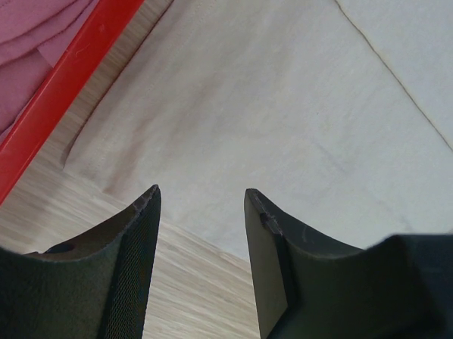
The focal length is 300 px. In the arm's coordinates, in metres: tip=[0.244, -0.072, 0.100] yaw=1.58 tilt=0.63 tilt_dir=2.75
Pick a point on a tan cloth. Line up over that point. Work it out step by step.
Tan cloth: at (254, 88)
Spot straight below the gripper: (173, 149)
Error right in the picture ≈ 0.064 m
Error up in the picture ≈ 0.045 m
Picture right, in the arm's axes = (cos(yaw), sin(yaw)) = (cos(1.58), sin(1.58)) = (-0.009, 1.000)
Picture up, in the arm's axes = (-sin(yaw), cos(yaw)) = (-1.000, -0.009)
Move = error right * picture right + error up * picture up = 0.064 * (-0.009, 1.000) + 0.045 * (-1.000, -0.009) = (-0.046, 0.064) m
New position = tip + move = (0.244, -0.072) + (-0.046, 0.064) = (0.198, -0.008) m
Length of the move = sqrt((-0.046)^2 + 0.064^2) = 0.079 m
Already lined up (within 0.02 m)? 0.079 >= 0.02, so no
